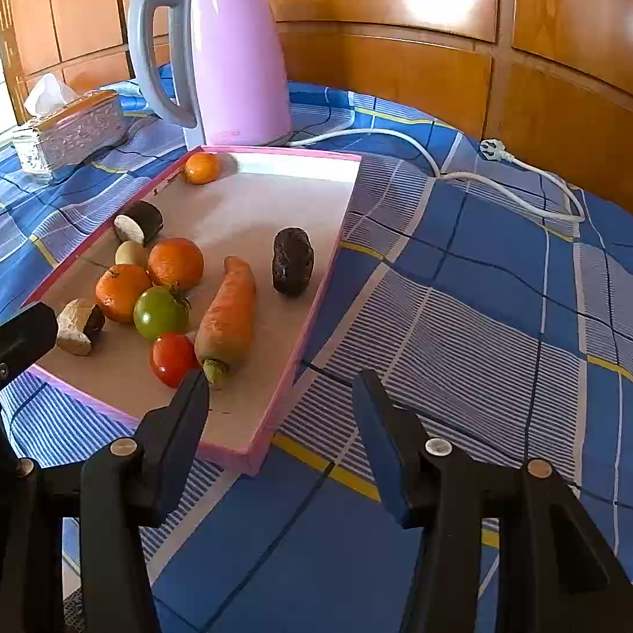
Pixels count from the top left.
> Planning a pinch grasp: is the dark wrinkled fruit located at (292, 265) narrower than the 1.2 cm finger gap?
No
> How long is it, the dark wrinkled fruit located at (292, 265), in cm?
About 4.3 cm
> Camera-to-dark wrinkled fruit located at (292, 265) range, in cm?
About 21.3 cm
> Report the depth value at the orange fruit located at (123, 283). Answer in cm.
About 20.9 cm
> Based on this photo, what's the distance between the red tomato located at (172, 352) and the orange fruit located at (123, 283), in cm?
About 6.4 cm
> How far is the red tomato from me, looking through this camera, in cm?
About 17.7 cm
